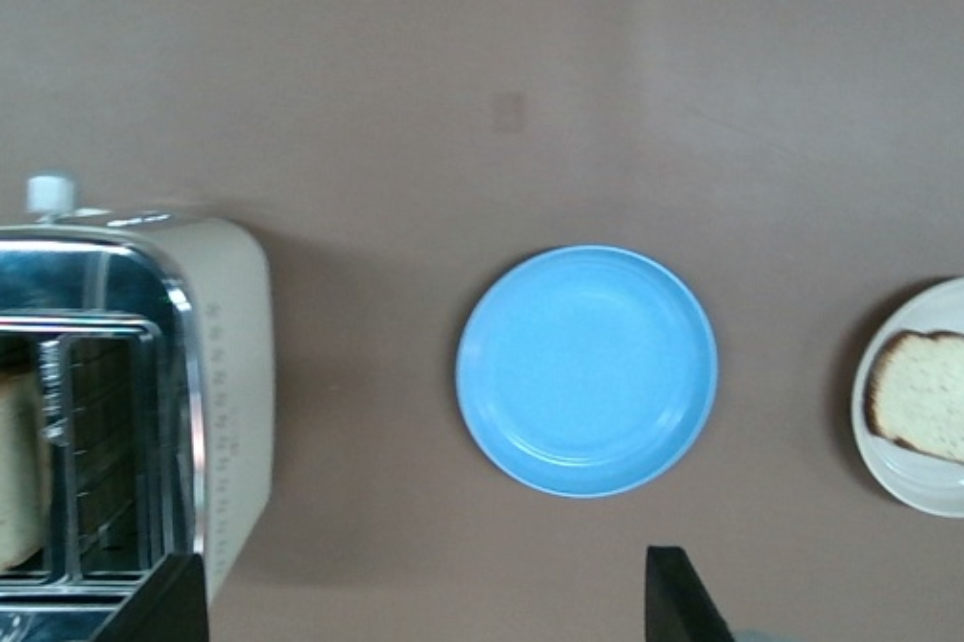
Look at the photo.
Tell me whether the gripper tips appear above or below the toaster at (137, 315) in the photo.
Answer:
below
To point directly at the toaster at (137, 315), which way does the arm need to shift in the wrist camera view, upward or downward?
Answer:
up
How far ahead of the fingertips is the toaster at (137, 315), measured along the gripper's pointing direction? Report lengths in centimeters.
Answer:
approx. 22cm
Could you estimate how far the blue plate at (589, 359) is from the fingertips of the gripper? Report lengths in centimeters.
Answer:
approx. 43cm
